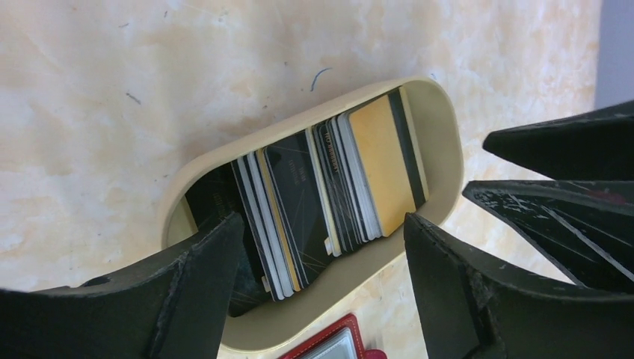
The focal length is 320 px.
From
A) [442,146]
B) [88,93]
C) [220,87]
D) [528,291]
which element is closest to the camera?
[528,291]

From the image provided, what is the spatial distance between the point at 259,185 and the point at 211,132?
0.04 m

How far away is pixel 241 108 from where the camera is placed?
0.18 metres

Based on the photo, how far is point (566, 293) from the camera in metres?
0.06

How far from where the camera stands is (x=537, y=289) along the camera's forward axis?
6.4 cm

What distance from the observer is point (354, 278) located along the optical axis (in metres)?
0.19

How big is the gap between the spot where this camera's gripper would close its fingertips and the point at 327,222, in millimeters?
50

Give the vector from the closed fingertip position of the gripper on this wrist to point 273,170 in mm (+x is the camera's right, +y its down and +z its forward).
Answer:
(-25, -24, 16)

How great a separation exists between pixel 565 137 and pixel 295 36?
0.505 feet

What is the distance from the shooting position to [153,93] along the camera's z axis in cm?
15.8

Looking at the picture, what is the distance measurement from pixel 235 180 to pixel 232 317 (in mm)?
77

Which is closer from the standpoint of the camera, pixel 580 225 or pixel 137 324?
pixel 137 324

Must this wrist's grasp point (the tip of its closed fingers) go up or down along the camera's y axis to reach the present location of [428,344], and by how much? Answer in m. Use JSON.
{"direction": "down", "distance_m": 0.040}

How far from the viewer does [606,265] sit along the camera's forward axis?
0.14 metres

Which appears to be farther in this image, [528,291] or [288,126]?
[288,126]

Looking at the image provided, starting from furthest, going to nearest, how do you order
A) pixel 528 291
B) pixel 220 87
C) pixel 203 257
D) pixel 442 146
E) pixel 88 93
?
1. pixel 442 146
2. pixel 220 87
3. pixel 88 93
4. pixel 203 257
5. pixel 528 291

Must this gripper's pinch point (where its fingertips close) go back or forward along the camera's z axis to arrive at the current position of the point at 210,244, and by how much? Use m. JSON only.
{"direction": "back", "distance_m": 0.041}

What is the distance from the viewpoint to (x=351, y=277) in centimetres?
19.4

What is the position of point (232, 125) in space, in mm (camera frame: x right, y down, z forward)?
(-50, -30, 180)

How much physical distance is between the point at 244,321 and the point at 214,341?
0.226 feet

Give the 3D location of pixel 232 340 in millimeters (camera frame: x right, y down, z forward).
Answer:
(-44, 78, 155)

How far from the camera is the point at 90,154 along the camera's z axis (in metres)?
0.15

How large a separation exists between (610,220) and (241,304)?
17.7 centimetres

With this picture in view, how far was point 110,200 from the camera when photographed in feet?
0.51

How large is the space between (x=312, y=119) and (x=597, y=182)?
0.12 meters

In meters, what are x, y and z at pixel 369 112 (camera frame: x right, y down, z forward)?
(0.028, -0.040, 0.192)

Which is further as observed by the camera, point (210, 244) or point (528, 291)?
point (210, 244)
